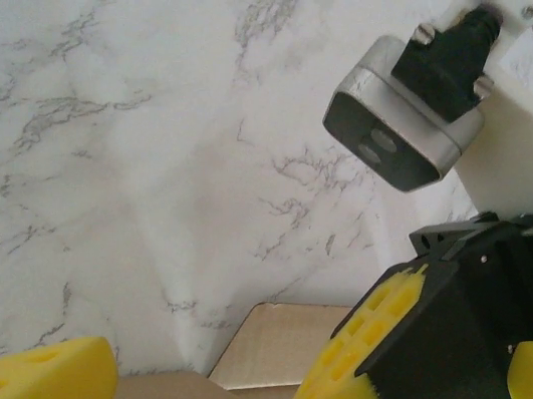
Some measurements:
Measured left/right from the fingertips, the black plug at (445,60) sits 3.3cm to the right.
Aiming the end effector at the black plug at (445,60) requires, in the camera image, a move up.
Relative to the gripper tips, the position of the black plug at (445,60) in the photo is higher.
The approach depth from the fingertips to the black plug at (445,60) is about 4.2cm.
